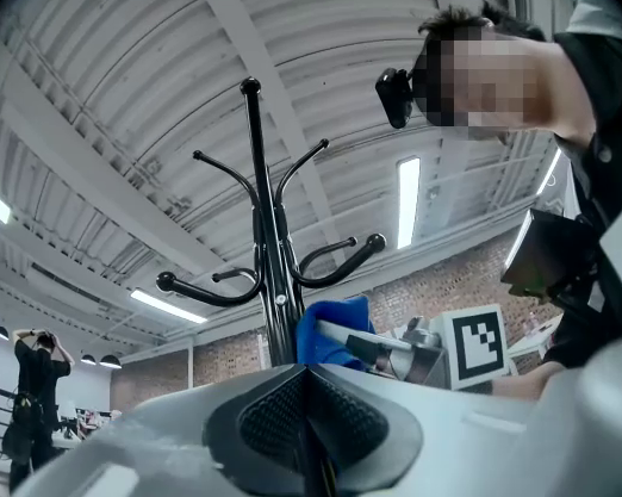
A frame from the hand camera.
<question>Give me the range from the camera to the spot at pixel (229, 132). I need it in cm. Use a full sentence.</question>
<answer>The distance from the camera to the spot at pixel (229, 132) is 127.6 centimetres.</answer>
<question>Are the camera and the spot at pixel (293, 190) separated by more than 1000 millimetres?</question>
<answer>Yes.</answer>
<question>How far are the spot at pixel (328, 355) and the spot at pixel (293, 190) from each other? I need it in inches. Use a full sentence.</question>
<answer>The distance from the spot at pixel (328, 355) to the spot at pixel (293, 190) is 72.3 inches.</answer>
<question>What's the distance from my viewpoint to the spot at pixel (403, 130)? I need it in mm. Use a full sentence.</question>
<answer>The z-distance from the camera to the spot at pixel (403, 130) is 1561 millimetres.</answer>
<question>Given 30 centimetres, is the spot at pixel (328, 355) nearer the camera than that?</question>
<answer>Yes.</answer>
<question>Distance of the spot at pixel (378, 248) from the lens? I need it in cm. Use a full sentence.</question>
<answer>The spot at pixel (378, 248) sits 18.8 centimetres from the camera.</answer>
